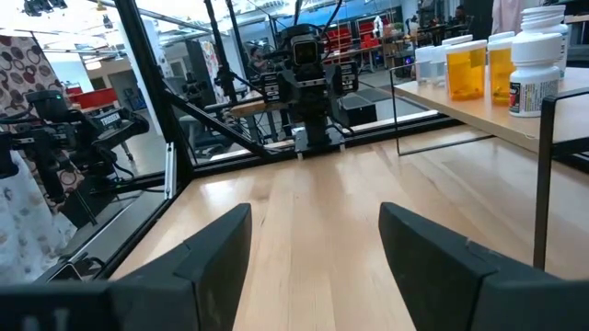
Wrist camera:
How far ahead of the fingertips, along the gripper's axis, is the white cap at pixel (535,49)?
16.7 centimeters
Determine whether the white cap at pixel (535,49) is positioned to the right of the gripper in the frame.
yes
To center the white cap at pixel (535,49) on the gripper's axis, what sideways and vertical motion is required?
right: 19.0 centimeters, up: 6.0 centimeters
